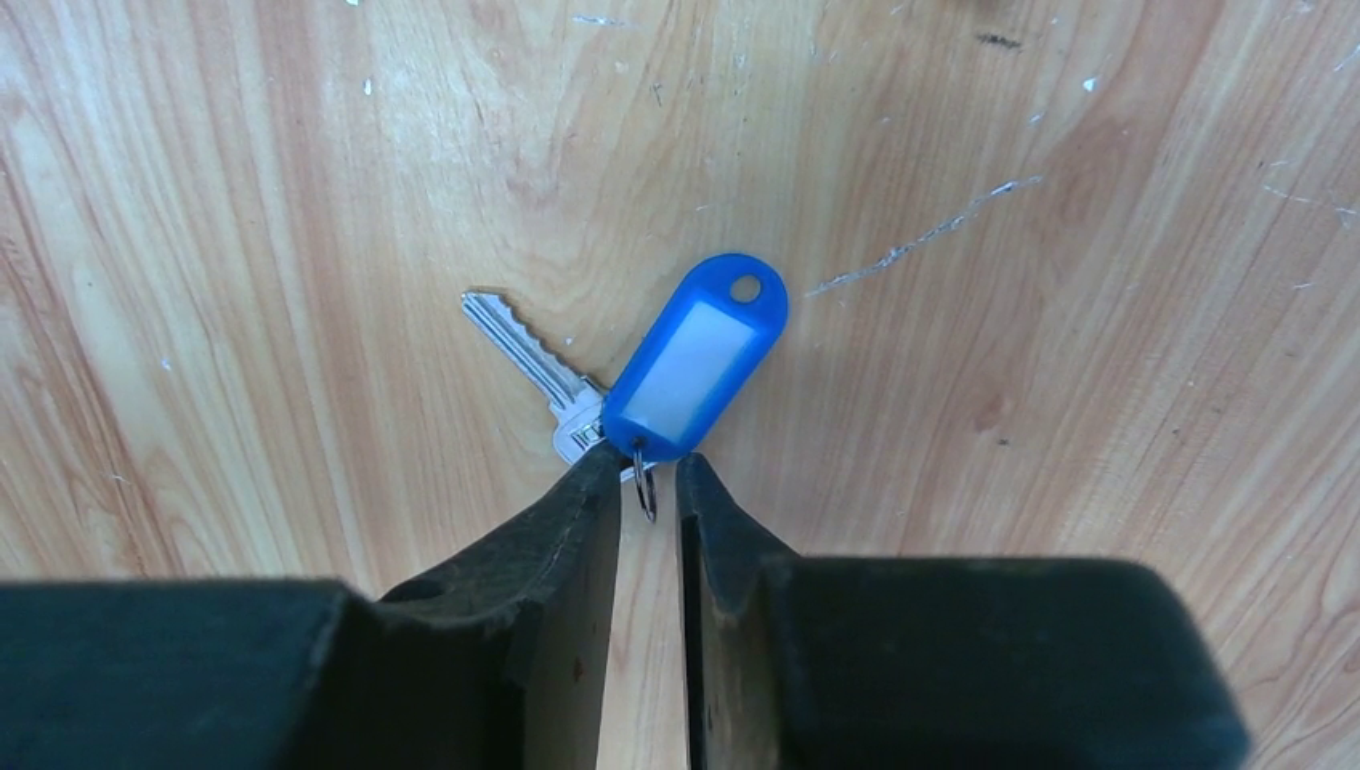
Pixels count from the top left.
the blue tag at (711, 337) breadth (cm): 2
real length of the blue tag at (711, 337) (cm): 5
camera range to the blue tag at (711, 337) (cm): 13
